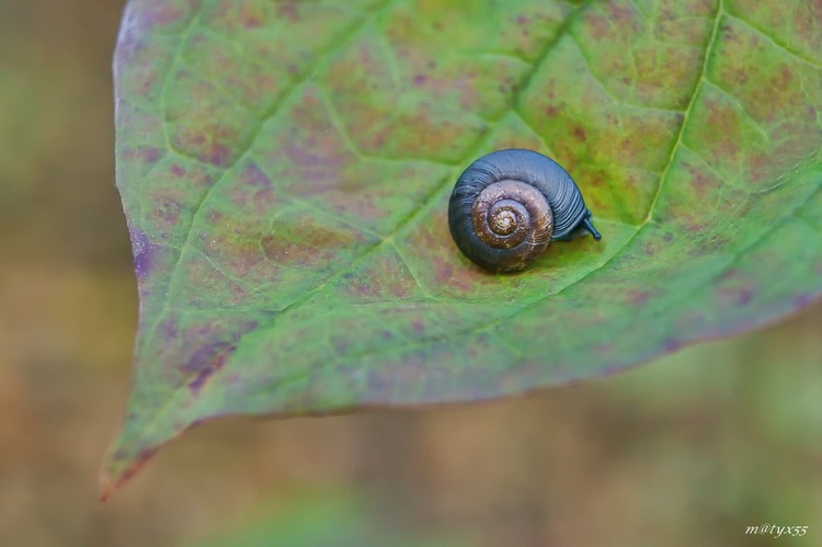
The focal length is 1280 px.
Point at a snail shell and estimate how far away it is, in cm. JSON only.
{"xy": [514, 209], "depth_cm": 13.7}
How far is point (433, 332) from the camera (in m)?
0.105
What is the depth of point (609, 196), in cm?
12.0
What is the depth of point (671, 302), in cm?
10.0
